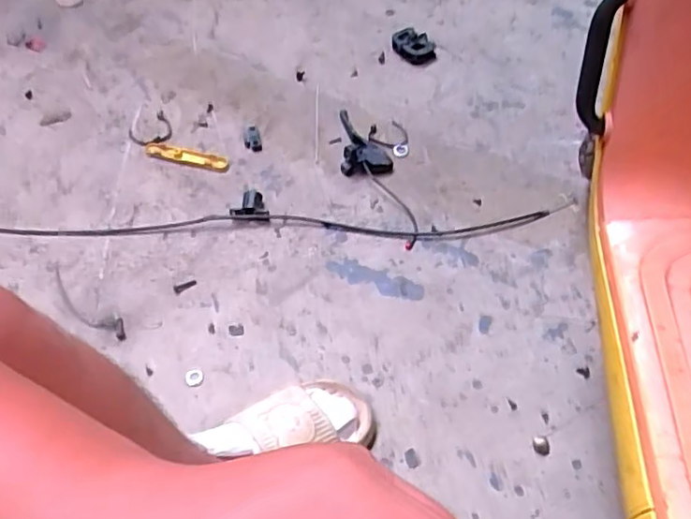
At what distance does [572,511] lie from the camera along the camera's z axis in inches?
28.82

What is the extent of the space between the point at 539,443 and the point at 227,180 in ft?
2.052

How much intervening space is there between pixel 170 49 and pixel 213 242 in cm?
46.1

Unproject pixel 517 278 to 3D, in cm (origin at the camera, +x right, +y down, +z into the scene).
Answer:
(25.4, 2.8, 92.0)

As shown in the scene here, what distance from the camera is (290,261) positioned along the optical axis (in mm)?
938

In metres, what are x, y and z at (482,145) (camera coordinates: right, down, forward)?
(0.228, -0.189, 1.036)

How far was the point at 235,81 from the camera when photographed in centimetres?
120.3

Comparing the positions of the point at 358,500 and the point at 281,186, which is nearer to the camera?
the point at 358,500

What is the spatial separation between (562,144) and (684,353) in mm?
608

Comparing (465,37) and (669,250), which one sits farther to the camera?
(465,37)

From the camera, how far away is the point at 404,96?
3.694 feet

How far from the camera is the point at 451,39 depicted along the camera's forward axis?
1.226 metres

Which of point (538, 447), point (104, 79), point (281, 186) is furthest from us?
point (104, 79)

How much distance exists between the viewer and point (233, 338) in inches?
34.72

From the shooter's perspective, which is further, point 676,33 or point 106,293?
point 106,293

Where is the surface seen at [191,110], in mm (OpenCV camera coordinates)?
(-278, -269, 1122)

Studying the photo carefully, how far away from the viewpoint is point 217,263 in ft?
3.118

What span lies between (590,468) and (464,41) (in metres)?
0.826

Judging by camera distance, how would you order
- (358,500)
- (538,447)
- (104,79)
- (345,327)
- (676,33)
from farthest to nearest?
(104,79), (345,327), (538,447), (676,33), (358,500)

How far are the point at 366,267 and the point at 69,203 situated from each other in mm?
516

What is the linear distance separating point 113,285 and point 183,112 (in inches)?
14.41

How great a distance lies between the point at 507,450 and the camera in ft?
2.562

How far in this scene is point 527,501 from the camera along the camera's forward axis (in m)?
0.744
